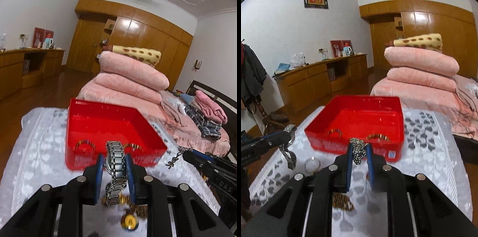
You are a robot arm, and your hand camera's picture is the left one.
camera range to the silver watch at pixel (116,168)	10.9 cm.
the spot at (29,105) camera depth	113.1 cm.
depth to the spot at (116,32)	264.1 cm.
